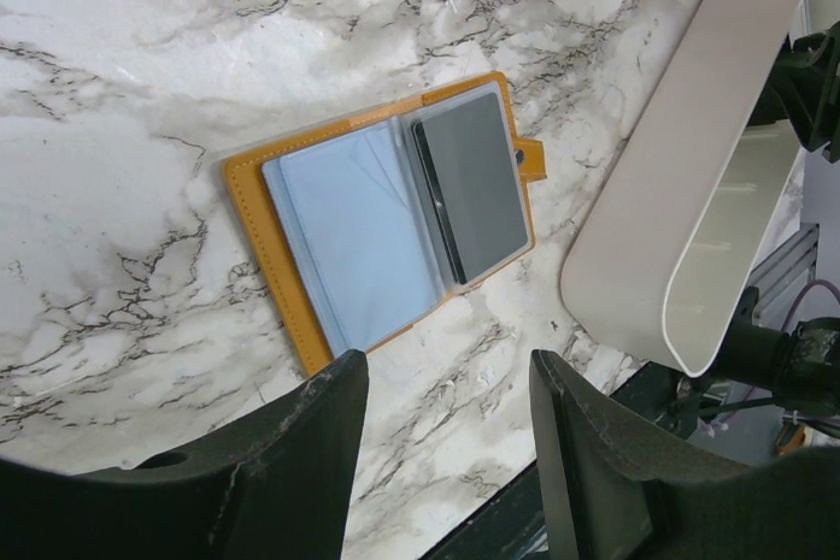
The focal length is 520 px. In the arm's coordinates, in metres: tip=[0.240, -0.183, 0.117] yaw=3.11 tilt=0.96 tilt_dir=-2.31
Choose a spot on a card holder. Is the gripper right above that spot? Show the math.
Card holder: pixel (338, 201)
Spot straight below the gripper: (297, 305)
Gap right in the image ≈ 0.018 m
Gap up in the image ≈ 0.043 m
Image right, in the arm's axes = (cos(yaw), sin(yaw)) = (cos(3.11), sin(3.11)) = (-1.000, 0.032)
Image up, in the arm's axes = (-sin(yaw), cos(yaw)) = (-0.032, -1.000)
Move = gap right × image right + gap up × image up = 0.018 × (-1.000, 0.032) + 0.043 × (-0.032, -1.000) = (-0.019, -0.042) m
Goal = tip + move = (0.240, -0.183) + (-0.019, -0.042) = (0.221, -0.225) m
Distance to move = √((-0.019)² + (-0.042)²) = 0.046 m
Lined up (within 0.02 m)? 0.046 ≥ 0.02, so no
